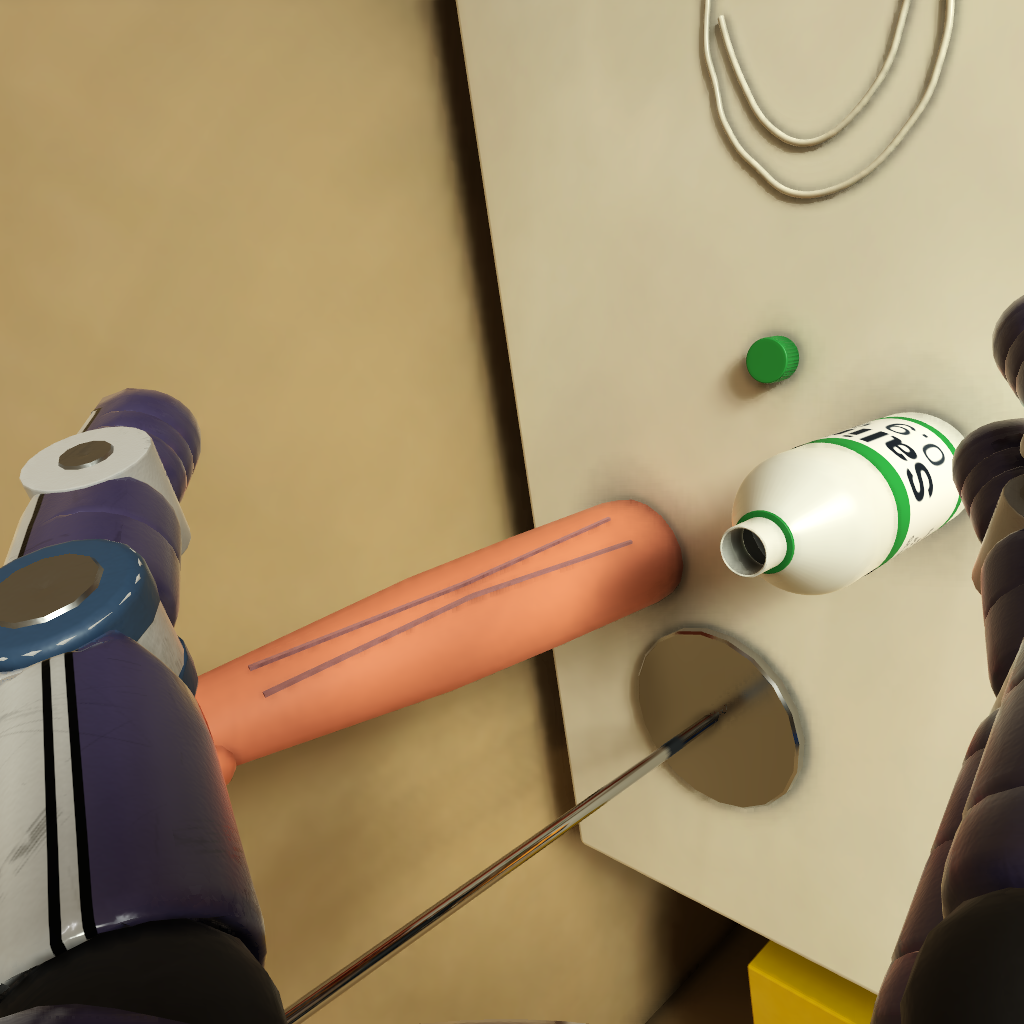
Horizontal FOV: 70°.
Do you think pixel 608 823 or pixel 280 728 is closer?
pixel 280 728

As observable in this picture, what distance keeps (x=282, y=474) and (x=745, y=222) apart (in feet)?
1.388

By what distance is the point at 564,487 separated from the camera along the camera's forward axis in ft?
2.210

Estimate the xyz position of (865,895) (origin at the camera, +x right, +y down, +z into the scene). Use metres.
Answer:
(0.258, 0.280, 0.536)

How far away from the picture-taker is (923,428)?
1.320 ft

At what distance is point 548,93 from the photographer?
0.585 metres

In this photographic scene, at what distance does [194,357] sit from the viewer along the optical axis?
1.958 feet

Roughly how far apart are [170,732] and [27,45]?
0.645 m

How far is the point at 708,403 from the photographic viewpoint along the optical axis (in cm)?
54.0

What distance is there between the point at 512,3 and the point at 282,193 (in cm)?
24.5

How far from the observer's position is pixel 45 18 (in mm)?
523

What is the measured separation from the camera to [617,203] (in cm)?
56.0

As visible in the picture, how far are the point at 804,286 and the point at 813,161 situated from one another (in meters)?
0.073

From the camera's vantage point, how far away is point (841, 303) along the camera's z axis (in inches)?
17.85

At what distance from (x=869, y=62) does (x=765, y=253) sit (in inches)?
4.47

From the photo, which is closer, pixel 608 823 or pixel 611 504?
pixel 611 504

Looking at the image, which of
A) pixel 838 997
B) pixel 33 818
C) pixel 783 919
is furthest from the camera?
pixel 838 997

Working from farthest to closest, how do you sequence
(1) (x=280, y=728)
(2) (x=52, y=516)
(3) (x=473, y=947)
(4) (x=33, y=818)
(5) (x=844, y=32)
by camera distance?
(3) (x=473, y=947), (5) (x=844, y=32), (1) (x=280, y=728), (2) (x=52, y=516), (4) (x=33, y=818)

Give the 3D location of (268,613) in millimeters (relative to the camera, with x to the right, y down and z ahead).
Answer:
(-214, 89, 645)

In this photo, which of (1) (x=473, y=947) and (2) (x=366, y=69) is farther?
(1) (x=473, y=947)

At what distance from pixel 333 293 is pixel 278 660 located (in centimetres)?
39.2

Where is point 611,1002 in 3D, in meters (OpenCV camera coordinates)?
(0.131, 0.646, 0.968)

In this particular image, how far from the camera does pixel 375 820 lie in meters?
0.723
